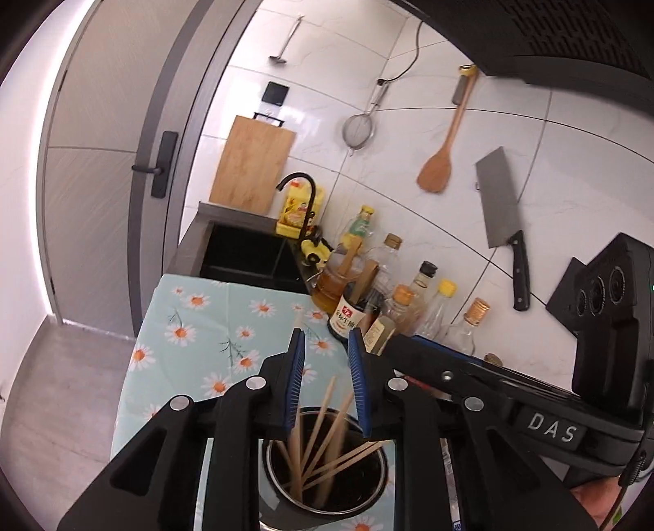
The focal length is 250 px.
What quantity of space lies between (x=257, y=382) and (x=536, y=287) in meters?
0.40

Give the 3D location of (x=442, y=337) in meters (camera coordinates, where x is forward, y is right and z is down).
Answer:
(0.393, 0.196, 0.110)

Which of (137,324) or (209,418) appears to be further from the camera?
(137,324)

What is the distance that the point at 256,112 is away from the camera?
801 millimetres

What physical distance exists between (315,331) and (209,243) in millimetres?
492

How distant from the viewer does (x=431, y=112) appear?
54.9 centimetres

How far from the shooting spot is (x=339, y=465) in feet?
0.62

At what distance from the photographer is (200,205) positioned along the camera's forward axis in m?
0.91

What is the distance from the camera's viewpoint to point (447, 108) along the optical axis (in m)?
0.49

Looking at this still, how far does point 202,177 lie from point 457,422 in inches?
42.12

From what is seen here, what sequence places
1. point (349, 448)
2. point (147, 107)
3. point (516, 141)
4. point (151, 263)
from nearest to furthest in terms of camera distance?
point (349, 448)
point (516, 141)
point (147, 107)
point (151, 263)

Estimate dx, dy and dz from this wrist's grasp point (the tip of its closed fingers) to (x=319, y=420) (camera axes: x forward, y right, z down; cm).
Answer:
(6.5, -0.7, 9.5)

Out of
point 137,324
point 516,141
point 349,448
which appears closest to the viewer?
point 349,448

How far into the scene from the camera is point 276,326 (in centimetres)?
53.1

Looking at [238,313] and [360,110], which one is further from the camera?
[360,110]

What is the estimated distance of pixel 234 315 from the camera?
1.658 ft

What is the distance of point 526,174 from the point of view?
1.029ft

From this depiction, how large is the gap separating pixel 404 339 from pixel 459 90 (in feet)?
2.02

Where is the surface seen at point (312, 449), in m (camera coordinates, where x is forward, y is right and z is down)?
(0.194, -0.015, 0.165)

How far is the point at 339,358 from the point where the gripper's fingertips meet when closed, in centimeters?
40.6

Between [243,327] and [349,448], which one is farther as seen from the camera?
[243,327]

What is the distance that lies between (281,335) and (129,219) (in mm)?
927

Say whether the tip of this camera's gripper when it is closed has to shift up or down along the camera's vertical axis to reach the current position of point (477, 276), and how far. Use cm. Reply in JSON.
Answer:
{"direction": "up", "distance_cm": 2.9}

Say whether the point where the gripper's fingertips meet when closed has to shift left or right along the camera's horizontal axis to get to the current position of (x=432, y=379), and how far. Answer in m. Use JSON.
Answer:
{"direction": "right", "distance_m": 0.048}

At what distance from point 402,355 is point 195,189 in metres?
1.04

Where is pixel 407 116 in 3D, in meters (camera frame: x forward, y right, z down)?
(0.640, 0.243, -0.480)

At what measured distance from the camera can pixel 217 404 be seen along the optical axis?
0.07m
